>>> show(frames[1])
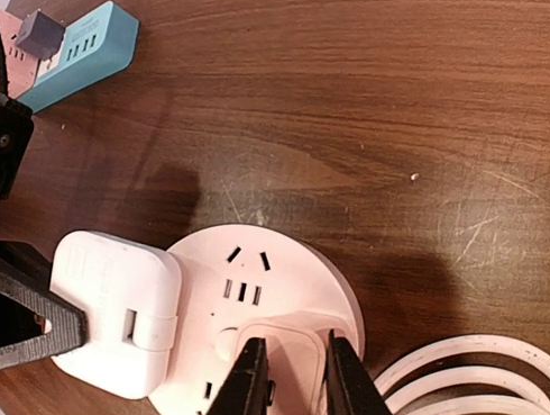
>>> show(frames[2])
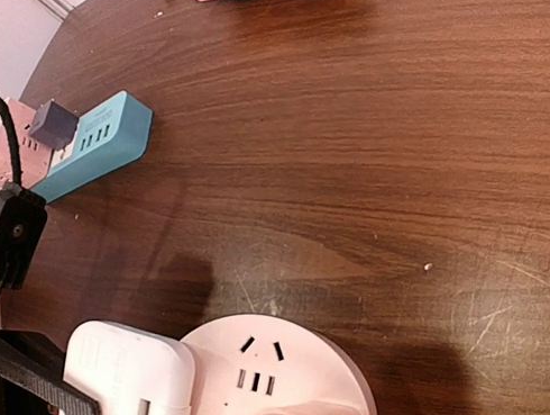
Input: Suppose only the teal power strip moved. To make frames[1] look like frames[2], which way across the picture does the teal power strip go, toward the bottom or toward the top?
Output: toward the bottom
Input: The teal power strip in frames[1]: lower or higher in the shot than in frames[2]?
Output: higher
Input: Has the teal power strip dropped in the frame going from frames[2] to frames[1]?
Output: no
